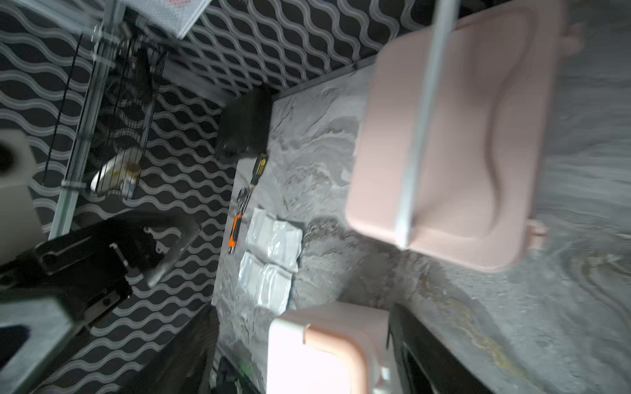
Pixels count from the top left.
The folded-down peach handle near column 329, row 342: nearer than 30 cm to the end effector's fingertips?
Yes
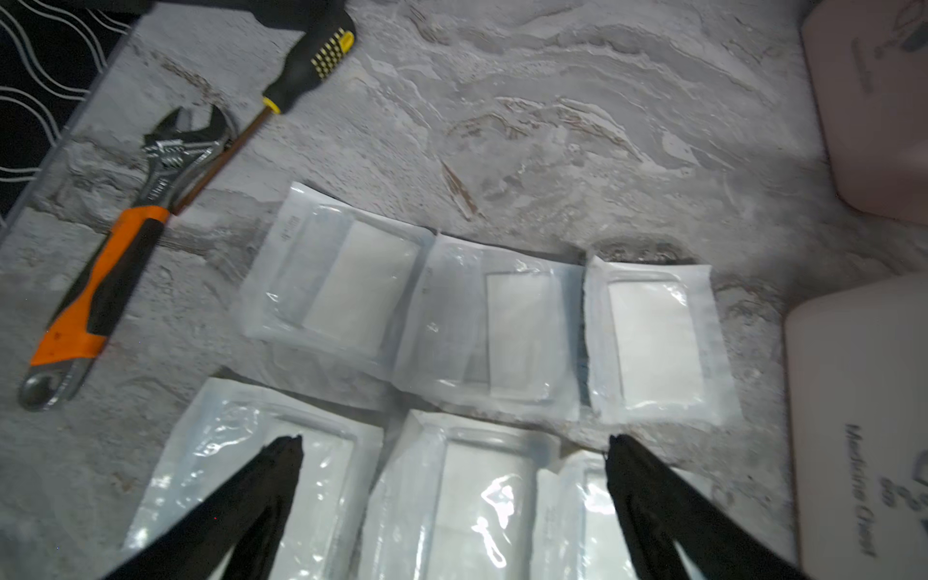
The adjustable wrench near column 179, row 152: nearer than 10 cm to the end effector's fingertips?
No
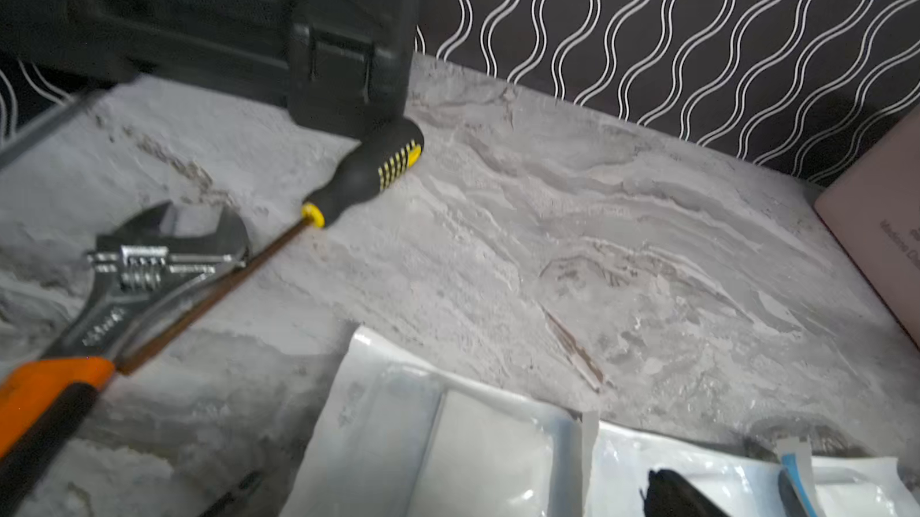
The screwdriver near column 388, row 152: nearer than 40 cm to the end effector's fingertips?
Yes
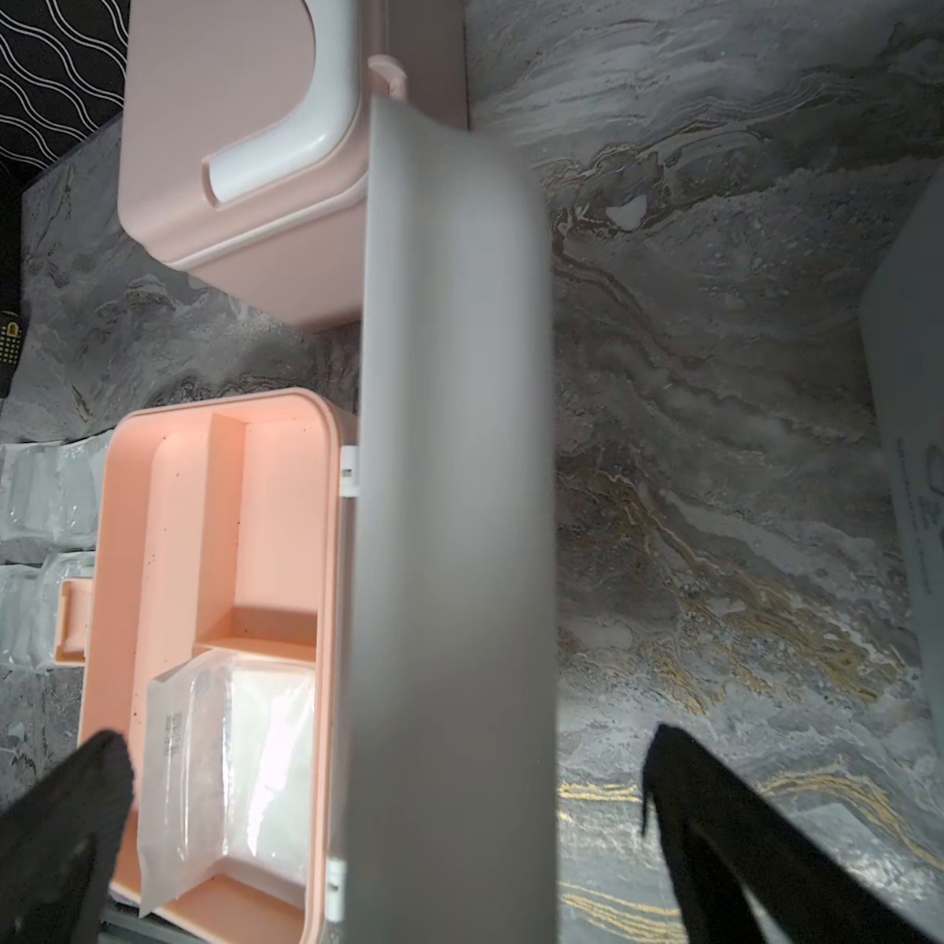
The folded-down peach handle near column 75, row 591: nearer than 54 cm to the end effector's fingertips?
Yes
